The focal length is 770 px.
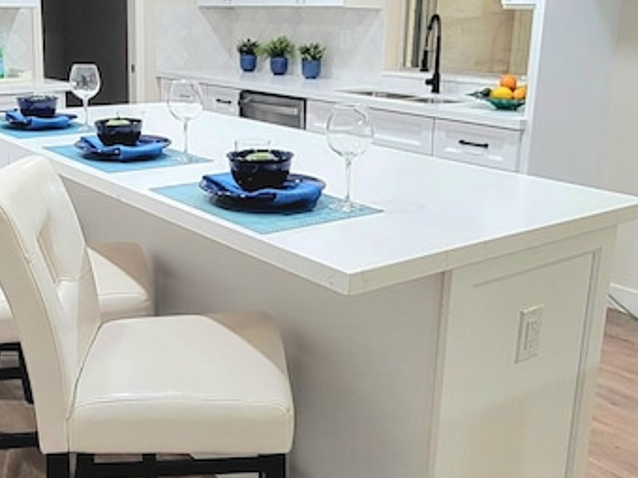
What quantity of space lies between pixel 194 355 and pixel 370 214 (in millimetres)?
473

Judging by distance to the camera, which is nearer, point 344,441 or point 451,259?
point 451,259

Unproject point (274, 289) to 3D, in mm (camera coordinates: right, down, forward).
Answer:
(-121, 121, 1946)

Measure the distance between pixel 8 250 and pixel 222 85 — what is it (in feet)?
12.2

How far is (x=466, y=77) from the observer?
4.28m

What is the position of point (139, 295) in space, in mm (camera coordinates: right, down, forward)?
(-480, 143, 2007)

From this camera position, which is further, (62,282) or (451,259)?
(62,282)

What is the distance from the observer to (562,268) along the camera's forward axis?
5.83 ft

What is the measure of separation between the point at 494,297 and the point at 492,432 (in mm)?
332

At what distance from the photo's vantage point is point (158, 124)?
2.70 metres

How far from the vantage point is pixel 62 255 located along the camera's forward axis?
1694 mm

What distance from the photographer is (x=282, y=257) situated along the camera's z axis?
4.50 feet

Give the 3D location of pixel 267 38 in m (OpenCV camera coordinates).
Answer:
(-0.39, -1.45, 5.43)

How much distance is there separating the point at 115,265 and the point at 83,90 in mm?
790

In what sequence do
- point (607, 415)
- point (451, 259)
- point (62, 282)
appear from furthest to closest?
point (607, 415), point (62, 282), point (451, 259)

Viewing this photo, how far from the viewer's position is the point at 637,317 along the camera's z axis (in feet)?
12.4

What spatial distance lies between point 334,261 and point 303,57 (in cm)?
387

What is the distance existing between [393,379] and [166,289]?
954mm

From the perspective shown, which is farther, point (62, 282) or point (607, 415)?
point (607, 415)

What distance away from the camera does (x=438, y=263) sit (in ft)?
4.57

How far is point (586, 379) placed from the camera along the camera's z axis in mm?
1965

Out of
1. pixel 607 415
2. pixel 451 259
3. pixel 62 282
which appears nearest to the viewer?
pixel 451 259

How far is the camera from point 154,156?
83.1 inches
